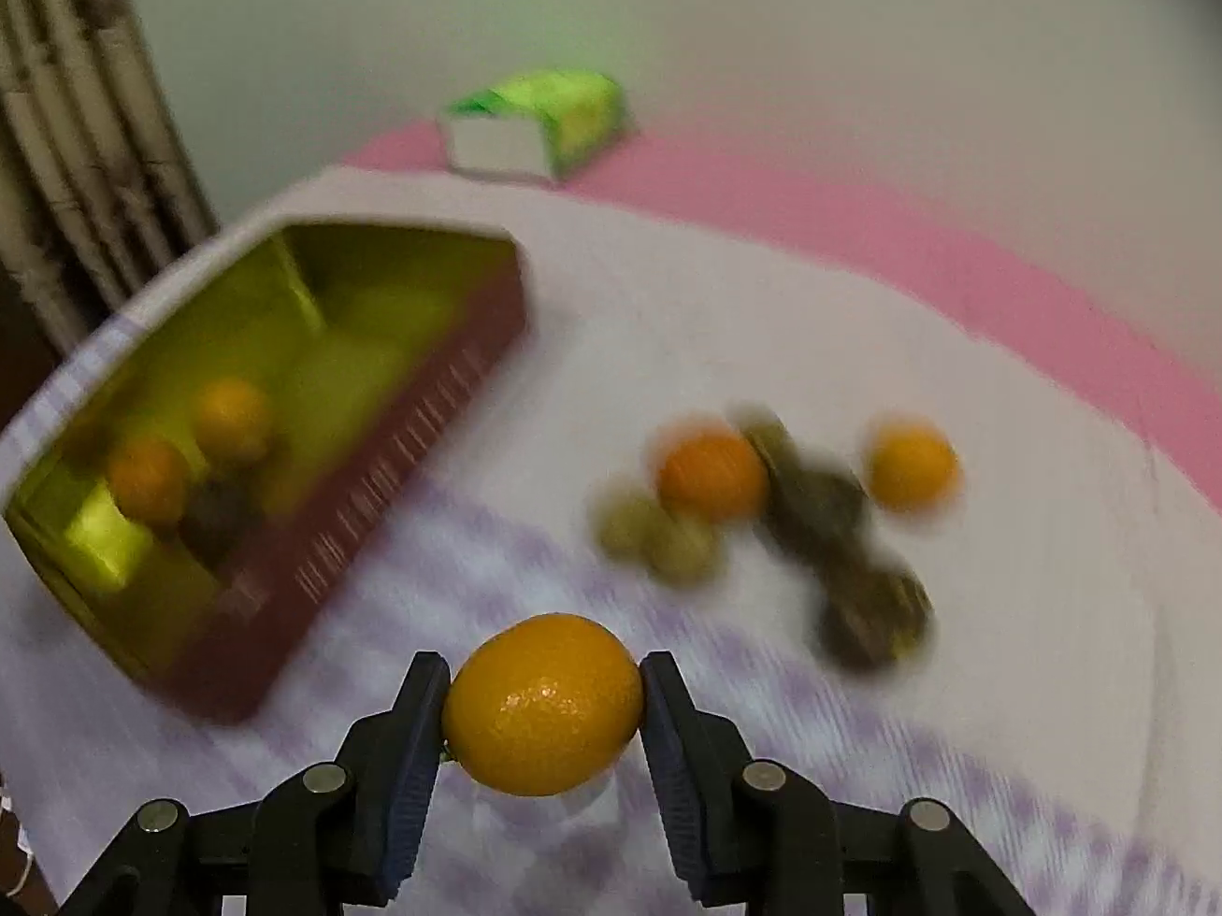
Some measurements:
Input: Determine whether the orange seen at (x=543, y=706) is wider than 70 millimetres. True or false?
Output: False
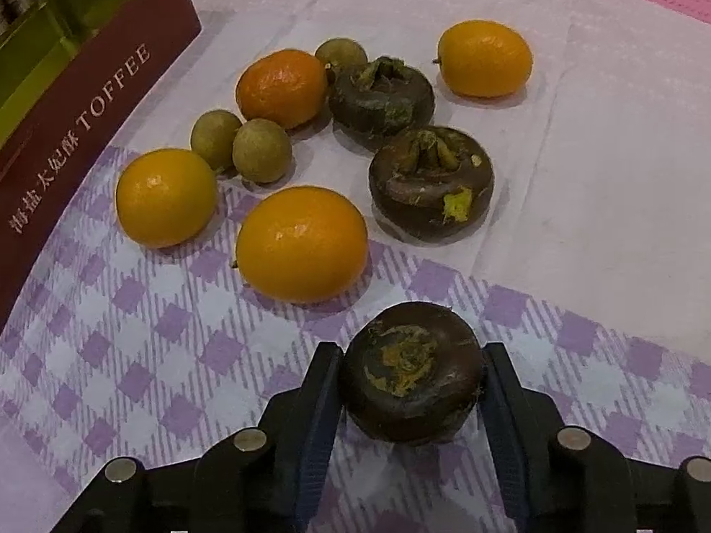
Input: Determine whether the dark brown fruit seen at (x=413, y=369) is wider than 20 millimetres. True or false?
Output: True
